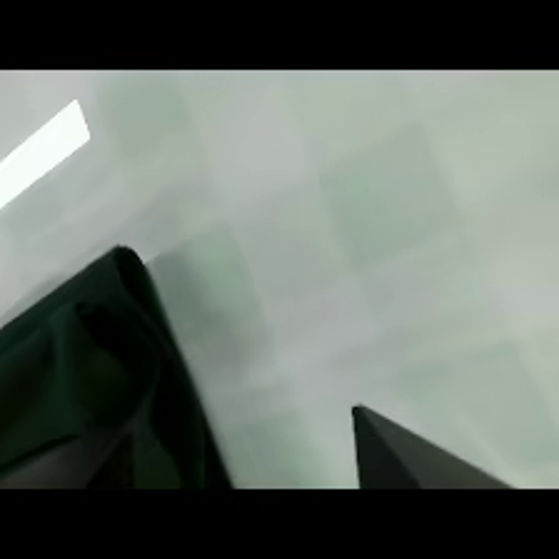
[request] Between point (535, 343) and point (403, 200), what's the distance? [cm] No need to be exact. Tell me briefly.
[reply] approx 6 cm
[request] Between point (235, 200) and point (465, 183), what's the distance? [cm] No need to be exact. Tell me briefly.
[reply] approx 9 cm
[request] Between point (348, 155) and point (447, 298), what's the distance? [cm] No need to be exact. Tell me briefly.
[reply] approx 6 cm
[request] Checking: how far is point (465, 183) from my camera right now? [cm] No need to be exact. Tell me briefly.
[reply] 18 cm, roughly.
[request] Camera-to-point (495, 455) range? [cm] No need to be exact. Answer in a sentence.
[reply] I'd say 18 cm.
